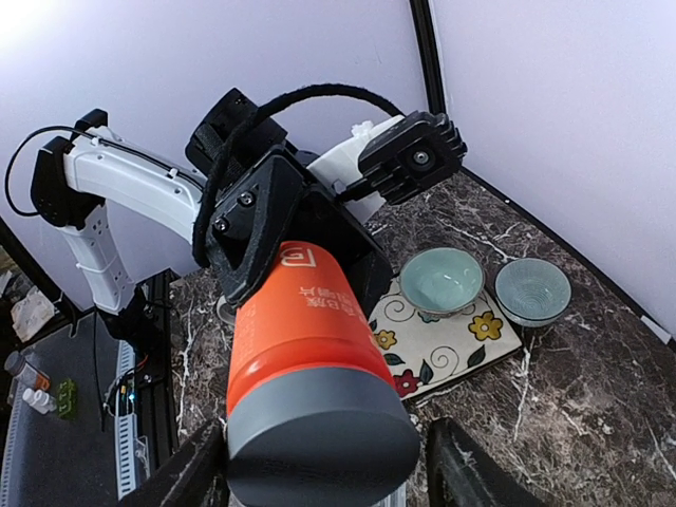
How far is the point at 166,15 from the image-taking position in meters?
0.500

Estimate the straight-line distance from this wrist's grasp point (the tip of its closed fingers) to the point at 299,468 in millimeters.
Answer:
19

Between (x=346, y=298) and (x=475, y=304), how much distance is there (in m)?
0.434

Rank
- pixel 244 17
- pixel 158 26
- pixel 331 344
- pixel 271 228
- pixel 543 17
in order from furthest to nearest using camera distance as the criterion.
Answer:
pixel 244 17 → pixel 158 26 → pixel 543 17 → pixel 271 228 → pixel 331 344

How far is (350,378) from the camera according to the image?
83 millimetres

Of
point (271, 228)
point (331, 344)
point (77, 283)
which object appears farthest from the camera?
point (77, 283)

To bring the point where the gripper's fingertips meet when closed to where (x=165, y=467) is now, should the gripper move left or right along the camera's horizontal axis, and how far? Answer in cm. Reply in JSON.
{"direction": "left", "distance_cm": 3.6}

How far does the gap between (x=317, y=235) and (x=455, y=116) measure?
69.2 centimetres

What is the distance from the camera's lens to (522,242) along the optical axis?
576 mm

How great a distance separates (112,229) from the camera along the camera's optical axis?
699 mm

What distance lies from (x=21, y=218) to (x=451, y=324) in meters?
0.866

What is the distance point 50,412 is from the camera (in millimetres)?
551

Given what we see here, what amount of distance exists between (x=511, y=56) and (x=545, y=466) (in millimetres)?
609

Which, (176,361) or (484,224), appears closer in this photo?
(176,361)

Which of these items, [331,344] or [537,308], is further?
[537,308]

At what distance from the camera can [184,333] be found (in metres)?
0.634

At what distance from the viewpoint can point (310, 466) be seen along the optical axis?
77 millimetres

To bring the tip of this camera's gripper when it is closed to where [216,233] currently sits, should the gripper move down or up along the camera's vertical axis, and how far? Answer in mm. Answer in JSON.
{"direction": "up", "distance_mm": 63}

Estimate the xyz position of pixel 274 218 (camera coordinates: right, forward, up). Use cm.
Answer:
(-2.4, 15.8, 1.6)

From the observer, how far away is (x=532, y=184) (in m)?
0.599

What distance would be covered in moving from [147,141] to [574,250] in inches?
32.11

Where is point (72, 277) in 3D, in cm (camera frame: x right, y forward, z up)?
(-60.7, 71.1, -5.4)

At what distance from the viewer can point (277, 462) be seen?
0.246 ft

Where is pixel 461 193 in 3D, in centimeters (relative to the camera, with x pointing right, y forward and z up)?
(27.8, 71.6, 12.7)

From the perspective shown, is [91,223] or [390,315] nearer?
[91,223]

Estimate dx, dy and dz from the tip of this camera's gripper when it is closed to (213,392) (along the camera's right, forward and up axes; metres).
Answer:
(-0.180, 0.428, -0.164)

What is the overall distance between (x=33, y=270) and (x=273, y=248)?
32.45 inches
